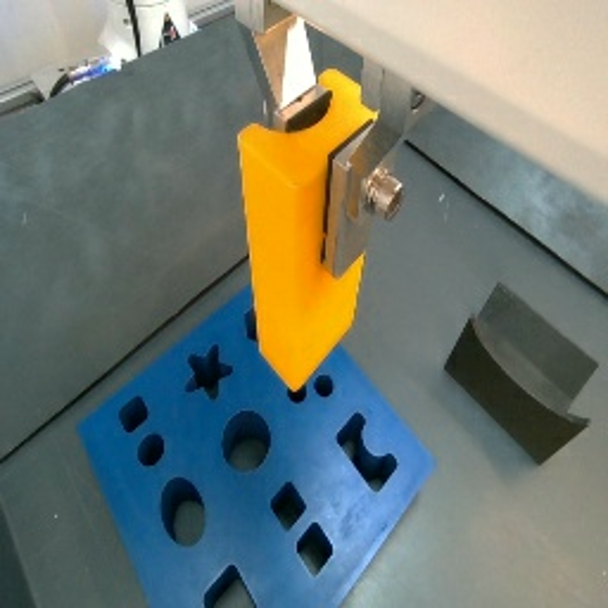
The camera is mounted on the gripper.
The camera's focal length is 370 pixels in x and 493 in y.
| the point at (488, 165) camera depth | 22.9 in |
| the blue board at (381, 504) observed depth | 12.1 in |
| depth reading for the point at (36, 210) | 12.3 in |
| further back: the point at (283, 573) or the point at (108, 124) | the point at (108, 124) |
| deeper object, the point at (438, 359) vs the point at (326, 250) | the point at (438, 359) |
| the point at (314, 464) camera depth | 12.7 in |
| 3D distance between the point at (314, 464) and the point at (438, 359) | 7.7 in |
